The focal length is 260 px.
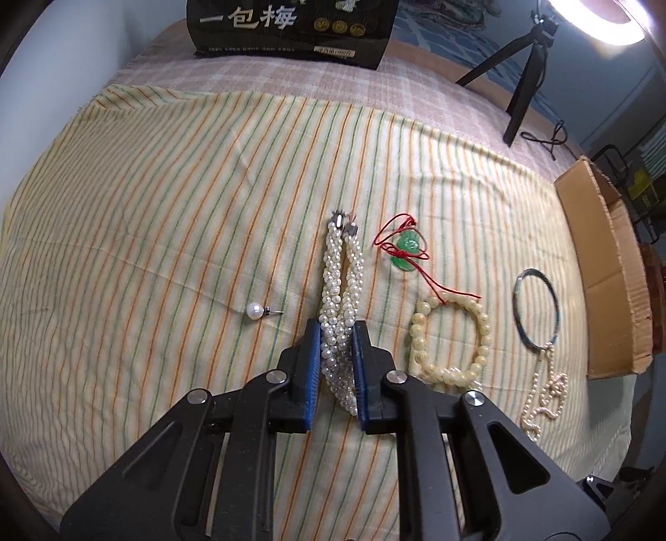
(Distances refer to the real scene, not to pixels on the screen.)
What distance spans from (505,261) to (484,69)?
0.292 m

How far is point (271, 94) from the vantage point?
7.27 inches

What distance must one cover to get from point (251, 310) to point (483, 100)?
1.332 feet

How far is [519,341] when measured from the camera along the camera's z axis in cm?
14.5

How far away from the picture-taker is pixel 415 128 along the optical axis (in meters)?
0.199

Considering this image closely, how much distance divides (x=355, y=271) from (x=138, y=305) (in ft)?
0.406

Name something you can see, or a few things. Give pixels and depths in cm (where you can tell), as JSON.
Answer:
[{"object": "dark bangle", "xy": [537, 308]}, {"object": "twisted white pearl bracelet", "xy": [339, 283]}, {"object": "pearl stud", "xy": [255, 310], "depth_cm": 12.2}, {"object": "striped cloth", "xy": [166, 207], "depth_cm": 13.1}, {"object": "cream bead bracelet", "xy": [448, 337]}, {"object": "black printed package", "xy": [291, 29]}]

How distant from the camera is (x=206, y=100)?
0.545 ft

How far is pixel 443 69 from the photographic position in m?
0.291

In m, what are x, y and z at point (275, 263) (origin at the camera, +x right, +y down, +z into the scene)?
(-0.031, 0.000, 0.135)

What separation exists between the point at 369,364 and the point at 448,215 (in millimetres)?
132

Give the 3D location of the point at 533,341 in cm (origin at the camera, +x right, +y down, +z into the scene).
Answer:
(15.5, 6.1, 14.7)

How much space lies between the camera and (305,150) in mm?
166

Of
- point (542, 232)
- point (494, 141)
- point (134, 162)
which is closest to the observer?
point (134, 162)

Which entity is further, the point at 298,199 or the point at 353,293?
the point at 298,199

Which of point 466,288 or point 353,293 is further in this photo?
point 466,288

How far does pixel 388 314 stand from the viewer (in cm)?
13.7

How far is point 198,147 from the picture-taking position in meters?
0.151
